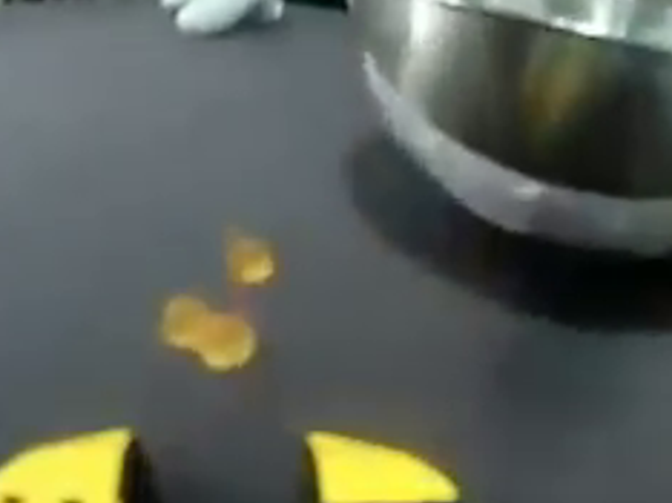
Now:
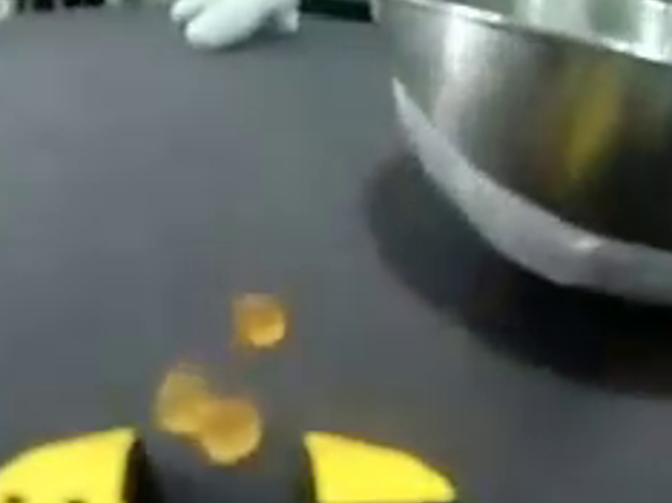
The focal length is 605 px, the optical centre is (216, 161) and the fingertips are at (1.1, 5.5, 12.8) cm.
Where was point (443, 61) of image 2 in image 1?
[409, 39]
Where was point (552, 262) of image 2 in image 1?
[504, 209]
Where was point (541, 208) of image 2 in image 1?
[496, 162]
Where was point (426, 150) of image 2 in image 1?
[395, 117]
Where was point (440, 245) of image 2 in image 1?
[410, 200]
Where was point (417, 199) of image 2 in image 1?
[389, 163]
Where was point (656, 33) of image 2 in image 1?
[605, 15]
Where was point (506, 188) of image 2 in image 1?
[465, 145]
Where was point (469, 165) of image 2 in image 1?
[430, 127]
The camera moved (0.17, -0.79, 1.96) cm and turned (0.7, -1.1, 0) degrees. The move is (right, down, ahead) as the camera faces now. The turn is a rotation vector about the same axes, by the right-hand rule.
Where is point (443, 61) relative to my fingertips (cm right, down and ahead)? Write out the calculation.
Match in image 1: (409, 39)
Lens distortion: large, but it has little effect on this depth
Corrected for the turn = (409, 39) rotated by (-0.7, 1.1, 0) degrees = (421, 46)
Disparity in x = 421 - 443 = -22 px
Pixels from centre = 421 - 216 = 205 px
Depth = (focal length · move right - pixels from centre · move ahead) / disparity = (605 · 0.17 - 205 · 1.96) / (-22) = (102.85 - 401.8) / (-22) = -298.95 / (-22) = 13.6 cm
Right of the camera ≈ 5.4 cm
Down from the camera ≈ -2.4 cm
From the fingertips = (right, down, depth) - fingertips = (5.4, -2.4, 13.6) - (1.1, 5.5, 12.8) = (4.3, -7.9, 0.8) cm
Between the fingers? no
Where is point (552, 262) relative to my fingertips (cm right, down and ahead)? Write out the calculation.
Match in image 1: (504, 209)
Lens distortion: too large to triangulate
Depth by eye ≈ 14.6 cm
Right of the camera ≈ 9.2 cm
Down from the camera ≈ 2.8 cm
From the fingertips = (right, down, depth) - fingertips = (9.2, 2.8, 14.6) - (1.1, 5.5, 12.8) = (8.1, -2.7, 1.8) cm
Between the fingers? no
